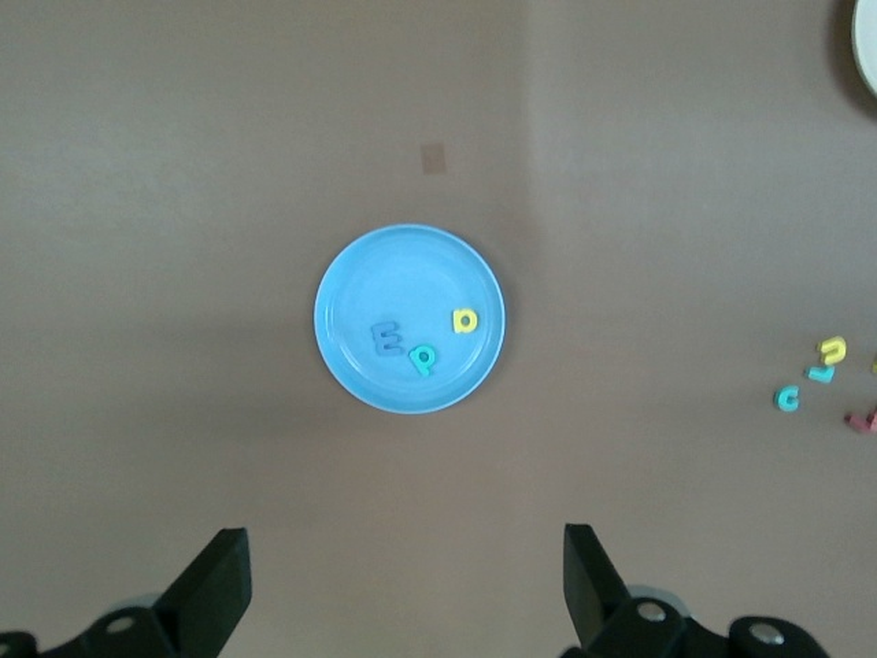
The blue plate near column 409, row 309 lies ahead of the gripper tips, along the gripper axis, by 40.6 centimetres.
The lateral correction needed for the blue plate near column 409, row 309 is to the left.
In the camera picture, the jaws need to travel toward the blue plate near column 409, row 309 by going up.
